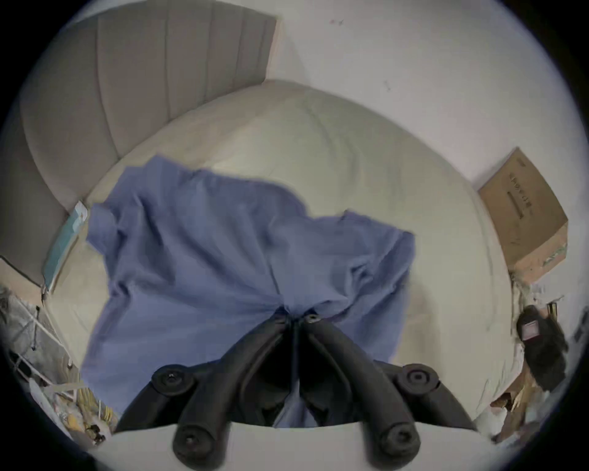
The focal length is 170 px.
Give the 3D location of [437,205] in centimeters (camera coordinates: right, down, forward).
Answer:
(38.2, -8.2, 36.2)

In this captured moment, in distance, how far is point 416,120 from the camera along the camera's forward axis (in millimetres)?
635

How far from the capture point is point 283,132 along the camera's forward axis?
337mm

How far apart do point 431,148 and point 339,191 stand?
2.899 ft

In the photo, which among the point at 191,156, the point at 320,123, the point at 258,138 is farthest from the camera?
the point at 320,123

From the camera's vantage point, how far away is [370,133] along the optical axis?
0.47 m

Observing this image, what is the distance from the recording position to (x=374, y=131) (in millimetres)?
490

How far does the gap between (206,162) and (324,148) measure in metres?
0.23

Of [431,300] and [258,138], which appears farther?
[258,138]

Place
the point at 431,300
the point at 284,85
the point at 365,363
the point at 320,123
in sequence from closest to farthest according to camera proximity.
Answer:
1. the point at 365,363
2. the point at 431,300
3. the point at 320,123
4. the point at 284,85

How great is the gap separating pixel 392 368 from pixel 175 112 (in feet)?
1.87

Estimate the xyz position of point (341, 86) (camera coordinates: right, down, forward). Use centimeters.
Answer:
(23.5, -74.9, 63.8)

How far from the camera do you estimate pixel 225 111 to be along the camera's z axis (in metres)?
0.36

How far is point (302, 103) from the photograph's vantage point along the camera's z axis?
47.6cm

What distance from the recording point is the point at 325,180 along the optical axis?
0.28 m

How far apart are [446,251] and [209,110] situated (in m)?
0.67

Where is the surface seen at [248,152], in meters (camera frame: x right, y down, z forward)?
(-0.082, -0.148, 0.279)

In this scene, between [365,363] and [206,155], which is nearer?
[365,363]

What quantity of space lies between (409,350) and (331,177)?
0.991ft

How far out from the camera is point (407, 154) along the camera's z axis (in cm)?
47.3

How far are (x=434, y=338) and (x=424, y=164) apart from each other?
570 mm

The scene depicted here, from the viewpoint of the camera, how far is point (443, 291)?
0.23 metres

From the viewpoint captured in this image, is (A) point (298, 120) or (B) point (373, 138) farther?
(B) point (373, 138)
